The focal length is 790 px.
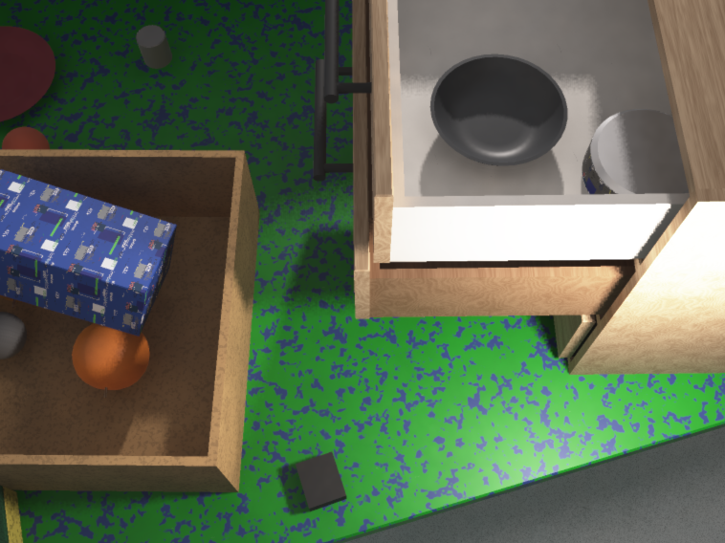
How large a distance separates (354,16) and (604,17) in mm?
217

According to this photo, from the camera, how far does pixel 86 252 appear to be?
69.8 cm

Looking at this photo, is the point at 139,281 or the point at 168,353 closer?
the point at 139,281

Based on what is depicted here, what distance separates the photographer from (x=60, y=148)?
35.55 inches

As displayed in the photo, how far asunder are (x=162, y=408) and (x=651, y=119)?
1.680ft

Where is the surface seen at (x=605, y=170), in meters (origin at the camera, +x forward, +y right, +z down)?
(0.573, 0.177, -0.073)

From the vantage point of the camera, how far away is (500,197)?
0.52 meters

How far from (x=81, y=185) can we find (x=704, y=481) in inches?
54.42

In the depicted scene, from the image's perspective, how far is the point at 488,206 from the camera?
1.681 ft

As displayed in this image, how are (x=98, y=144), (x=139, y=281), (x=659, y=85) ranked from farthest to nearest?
(x=98, y=144) > (x=139, y=281) > (x=659, y=85)

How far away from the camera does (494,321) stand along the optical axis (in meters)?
0.81

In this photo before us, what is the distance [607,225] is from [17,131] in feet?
2.10

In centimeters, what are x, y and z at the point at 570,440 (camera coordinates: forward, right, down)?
(75.6, 19.9, 16.2)

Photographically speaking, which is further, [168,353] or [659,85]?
[168,353]

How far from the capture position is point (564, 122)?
60.7 cm

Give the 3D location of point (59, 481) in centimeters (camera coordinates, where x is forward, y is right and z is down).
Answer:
(69.6, -26.7, 18.5)

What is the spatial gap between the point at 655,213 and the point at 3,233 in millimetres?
532

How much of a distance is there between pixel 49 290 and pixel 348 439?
308mm

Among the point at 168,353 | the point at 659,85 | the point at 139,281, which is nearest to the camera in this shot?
the point at 659,85

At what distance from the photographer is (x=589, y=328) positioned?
2.322ft

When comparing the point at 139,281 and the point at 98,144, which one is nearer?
the point at 139,281

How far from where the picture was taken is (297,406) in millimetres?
772

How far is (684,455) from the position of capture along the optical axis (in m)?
1.64
